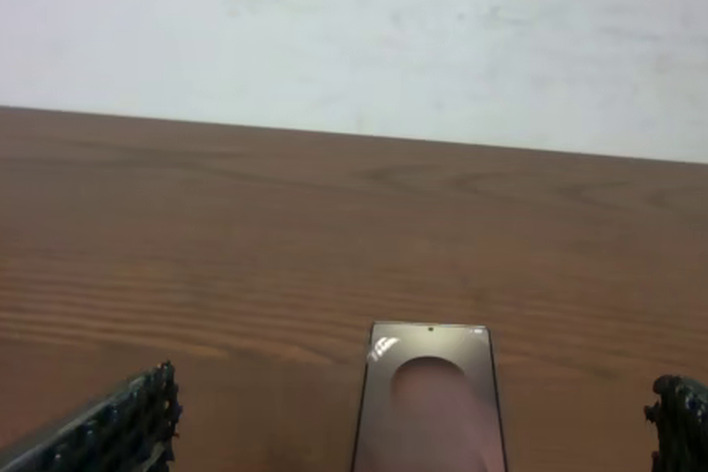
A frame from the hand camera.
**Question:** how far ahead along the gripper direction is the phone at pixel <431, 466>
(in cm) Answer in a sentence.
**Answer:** The along-axis distance from the fingertips to the phone at pixel <431, 466> works out to 11.0 centimetres.

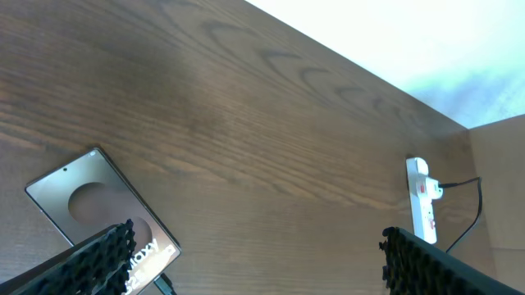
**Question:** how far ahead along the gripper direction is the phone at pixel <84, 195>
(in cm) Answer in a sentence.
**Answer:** The along-axis distance from the fingertips to the phone at pixel <84, 195> works out to 16.4 centimetres.

